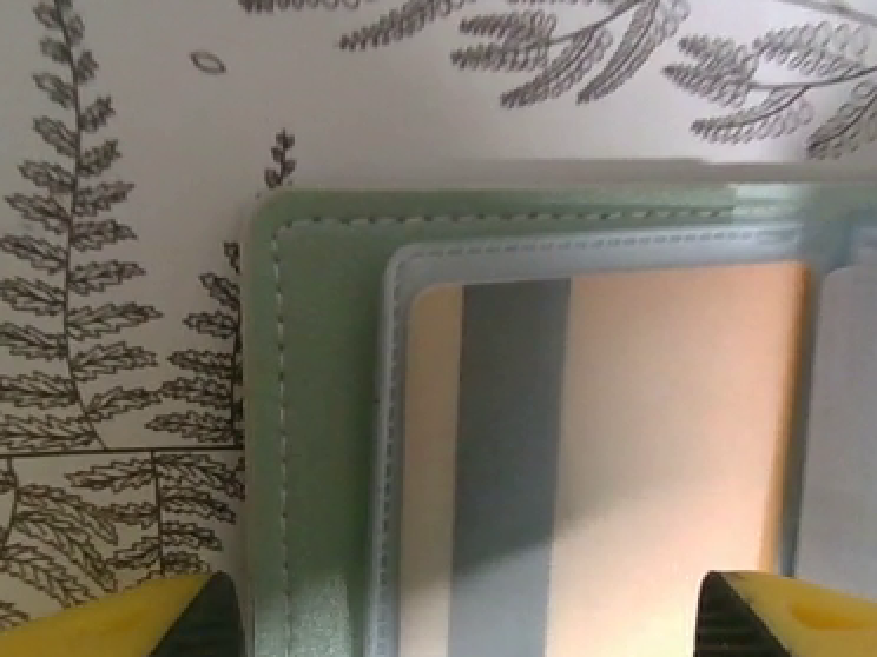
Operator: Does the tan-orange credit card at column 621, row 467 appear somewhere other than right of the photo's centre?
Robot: No.
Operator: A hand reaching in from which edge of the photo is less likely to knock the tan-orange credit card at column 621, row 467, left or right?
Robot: Left.
